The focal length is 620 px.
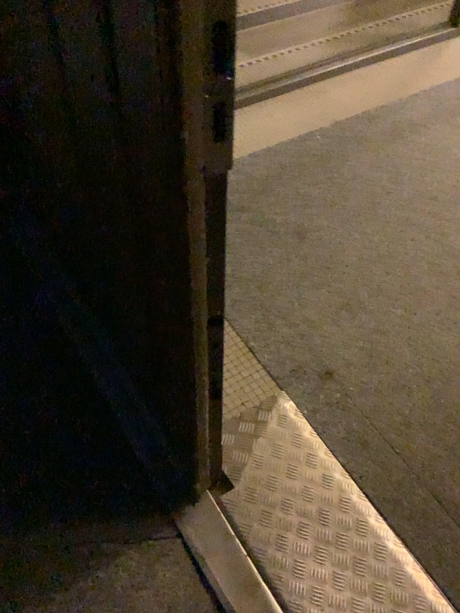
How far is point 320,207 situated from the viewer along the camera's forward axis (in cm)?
209

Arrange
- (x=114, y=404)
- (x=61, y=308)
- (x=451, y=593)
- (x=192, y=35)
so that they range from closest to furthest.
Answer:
(x=192, y=35) → (x=451, y=593) → (x=114, y=404) → (x=61, y=308)

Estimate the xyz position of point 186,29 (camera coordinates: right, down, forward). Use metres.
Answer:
(-0.04, -0.25, 0.54)

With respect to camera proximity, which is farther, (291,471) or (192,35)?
(291,471)

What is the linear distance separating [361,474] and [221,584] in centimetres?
43

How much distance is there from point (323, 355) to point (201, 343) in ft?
2.65

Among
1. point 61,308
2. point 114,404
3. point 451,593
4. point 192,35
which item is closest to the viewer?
point 192,35

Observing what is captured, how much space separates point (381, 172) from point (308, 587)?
4.85ft

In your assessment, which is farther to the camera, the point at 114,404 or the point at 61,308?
the point at 61,308

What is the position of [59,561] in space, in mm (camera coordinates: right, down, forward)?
(-351, 524, 1283)

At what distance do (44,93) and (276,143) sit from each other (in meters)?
1.36

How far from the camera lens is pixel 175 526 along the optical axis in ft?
4.34

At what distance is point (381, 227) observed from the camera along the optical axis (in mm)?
2031

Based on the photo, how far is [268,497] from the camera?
1.40 meters

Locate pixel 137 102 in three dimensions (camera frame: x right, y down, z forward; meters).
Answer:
(-0.11, -0.24, 0.71)

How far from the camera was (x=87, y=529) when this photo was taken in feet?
4.34

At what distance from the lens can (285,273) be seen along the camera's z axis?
6.20ft

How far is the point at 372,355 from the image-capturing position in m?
1.70

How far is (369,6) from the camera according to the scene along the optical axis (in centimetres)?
312

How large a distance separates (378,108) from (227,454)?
5.46ft

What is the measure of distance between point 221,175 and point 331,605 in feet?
3.11

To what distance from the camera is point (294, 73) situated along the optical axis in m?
2.67
